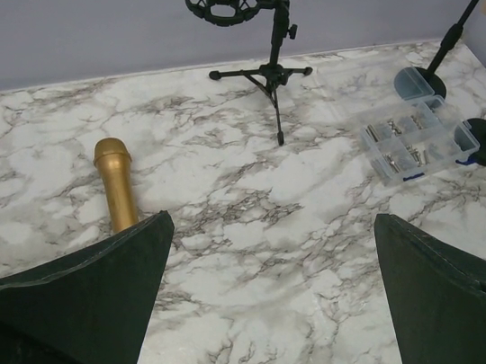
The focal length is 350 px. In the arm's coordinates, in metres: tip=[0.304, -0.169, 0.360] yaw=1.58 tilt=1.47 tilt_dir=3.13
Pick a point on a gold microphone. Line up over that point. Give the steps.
Gold microphone: at (112, 159)
Spot straight below the gripper: (236, 348)
Gap right in the picture ≈ -0.190 m
Gap up in the picture ≈ 0.228 m
Picture right, in the arm's axes = (cos(yaw), sin(yaw)) = (cos(1.58), sin(1.58)) = (-0.009, 1.000)
Picture up, in the arm's axes = (-sin(yaw), cos(yaw)) = (-1.000, -0.009)
Move = gap right * picture right + gap up * picture up = -0.190 * (-0.009, 1.000) + 0.228 * (-1.000, -0.009) = (-0.226, -0.192) m
New position = tip + move = (0.304, -0.169) + (-0.226, -0.192) = (0.078, -0.361) m
Distance to move = sqrt((-0.226)^2 + (-0.192)^2) = 0.297 m
Lined up before the move (within 0.02 m)? 0.297 >= 0.02, so no
